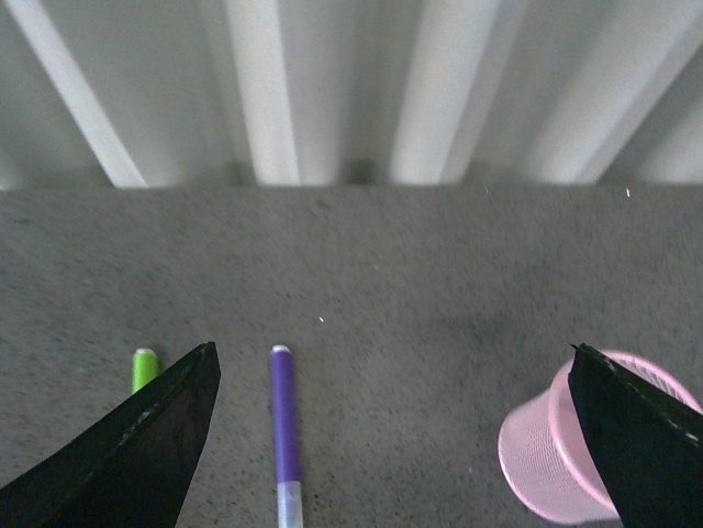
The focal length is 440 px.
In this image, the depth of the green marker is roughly three hundred thirty millimetres.
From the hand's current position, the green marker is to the left.
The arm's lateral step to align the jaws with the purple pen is sixty-two millimetres left.
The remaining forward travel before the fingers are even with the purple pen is one hundred seventy-eight millimetres.
